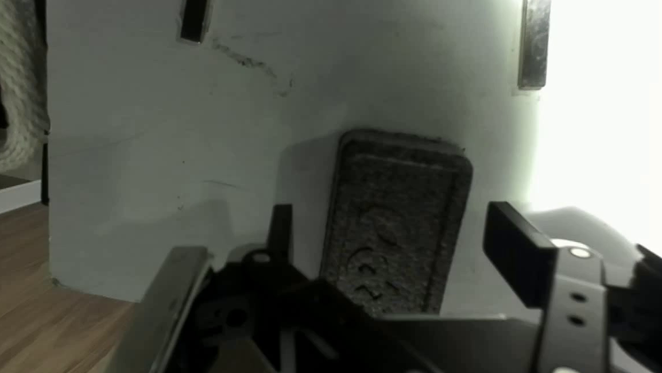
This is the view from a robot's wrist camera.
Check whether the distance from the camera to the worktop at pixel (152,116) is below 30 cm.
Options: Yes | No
Yes
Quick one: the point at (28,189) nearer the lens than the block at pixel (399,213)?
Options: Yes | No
No
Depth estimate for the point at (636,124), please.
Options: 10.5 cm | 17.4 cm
17.4 cm
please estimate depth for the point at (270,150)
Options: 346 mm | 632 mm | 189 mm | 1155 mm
189 mm
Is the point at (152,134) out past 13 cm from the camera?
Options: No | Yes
Yes
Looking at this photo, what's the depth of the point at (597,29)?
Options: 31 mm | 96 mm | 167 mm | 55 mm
167 mm
